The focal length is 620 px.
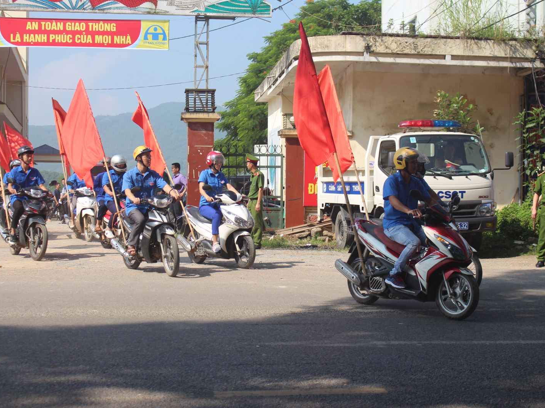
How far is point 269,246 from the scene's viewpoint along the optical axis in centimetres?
1366

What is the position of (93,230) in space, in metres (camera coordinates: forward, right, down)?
(13.65, -3.94, 0.59)

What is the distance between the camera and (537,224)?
496 inches

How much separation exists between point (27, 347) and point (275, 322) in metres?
2.17

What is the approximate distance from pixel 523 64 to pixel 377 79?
146 inches

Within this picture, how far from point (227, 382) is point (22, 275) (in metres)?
5.64

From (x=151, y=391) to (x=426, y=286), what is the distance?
3096 millimetres

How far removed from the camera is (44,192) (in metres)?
10.5

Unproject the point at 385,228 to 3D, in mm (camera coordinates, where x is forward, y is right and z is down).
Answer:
(6413, 1168, 250)

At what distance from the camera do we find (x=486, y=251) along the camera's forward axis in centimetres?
1254

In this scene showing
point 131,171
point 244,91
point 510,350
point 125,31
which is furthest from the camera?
point 244,91

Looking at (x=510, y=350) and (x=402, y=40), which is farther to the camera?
(x=402, y=40)

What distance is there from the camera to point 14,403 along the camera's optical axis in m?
3.50

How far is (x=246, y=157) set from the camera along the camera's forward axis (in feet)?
43.4

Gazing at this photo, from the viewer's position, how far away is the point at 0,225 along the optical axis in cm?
1123

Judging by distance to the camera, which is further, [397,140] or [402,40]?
[402,40]

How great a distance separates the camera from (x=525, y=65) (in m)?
15.9

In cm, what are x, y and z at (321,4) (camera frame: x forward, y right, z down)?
(3960, 311, -1279)

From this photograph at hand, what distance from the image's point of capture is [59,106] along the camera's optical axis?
46.5ft

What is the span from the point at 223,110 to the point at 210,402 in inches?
1520

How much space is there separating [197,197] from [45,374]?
41.3 ft

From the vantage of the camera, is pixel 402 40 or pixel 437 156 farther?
pixel 402 40

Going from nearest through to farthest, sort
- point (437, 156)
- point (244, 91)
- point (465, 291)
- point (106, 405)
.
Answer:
point (106, 405)
point (465, 291)
point (437, 156)
point (244, 91)
